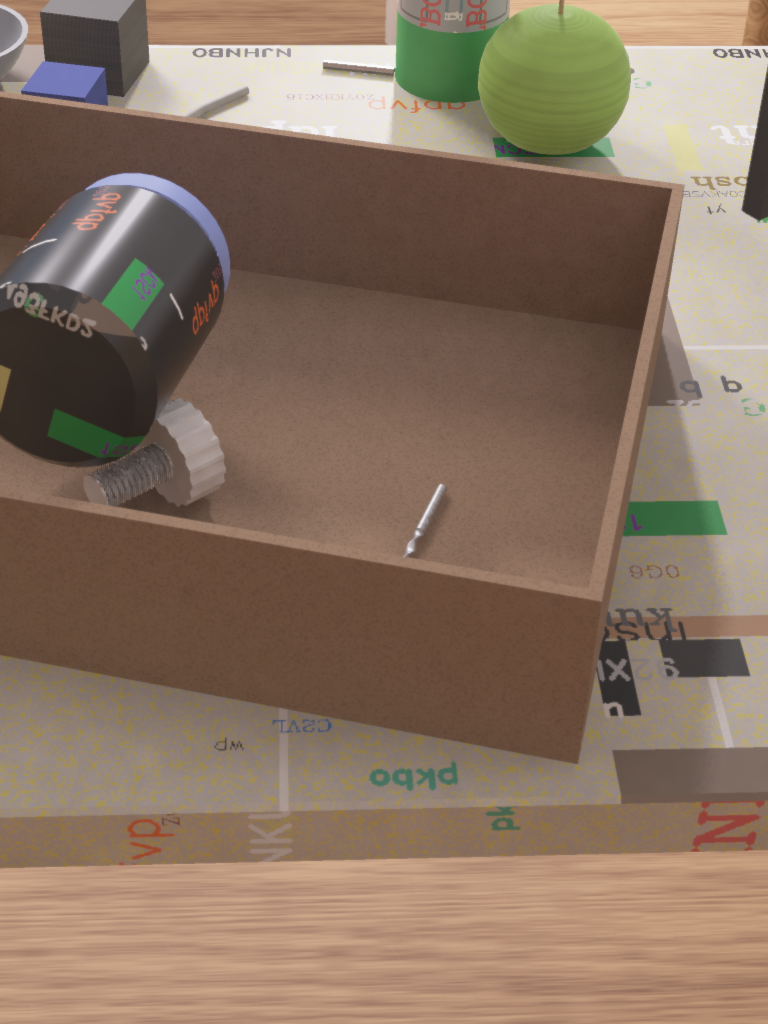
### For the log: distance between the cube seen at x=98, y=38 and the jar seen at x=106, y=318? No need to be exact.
Close to 0.37 m.

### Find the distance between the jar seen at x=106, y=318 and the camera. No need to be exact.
Roughly 0.60 m from the viewpoint.

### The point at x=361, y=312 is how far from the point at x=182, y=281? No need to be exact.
Around 0.15 m, point to point.

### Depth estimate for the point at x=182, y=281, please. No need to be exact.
It's about 0.64 m away.

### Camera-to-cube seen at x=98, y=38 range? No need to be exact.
That's 0.92 m.

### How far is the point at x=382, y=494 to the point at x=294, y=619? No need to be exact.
roughly 0.12 m

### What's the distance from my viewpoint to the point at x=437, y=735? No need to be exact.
It's 0.60 m away.

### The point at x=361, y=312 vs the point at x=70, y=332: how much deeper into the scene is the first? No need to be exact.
The gap is 0.18 m.

